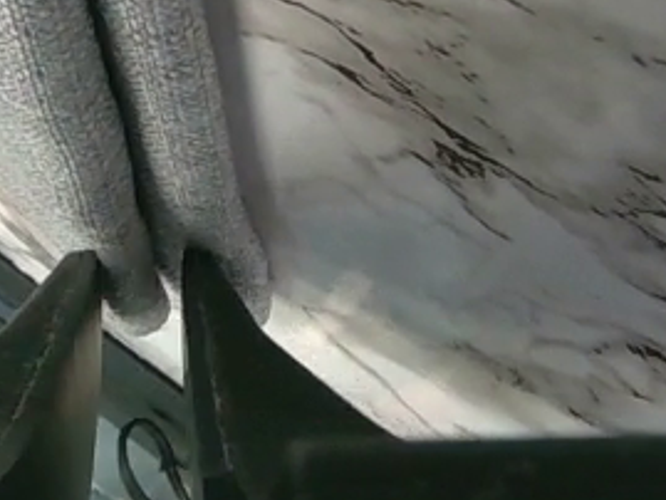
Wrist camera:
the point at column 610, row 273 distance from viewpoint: 0.101 m
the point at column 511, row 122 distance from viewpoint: 0.089 m
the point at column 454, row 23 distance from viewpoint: 0.082 m
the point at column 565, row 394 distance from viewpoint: 0.131 m
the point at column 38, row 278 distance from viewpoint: 0.274 m
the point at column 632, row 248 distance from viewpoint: 0.095 m
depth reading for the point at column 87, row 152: 0.112 m
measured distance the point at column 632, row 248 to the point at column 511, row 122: 0.017 m
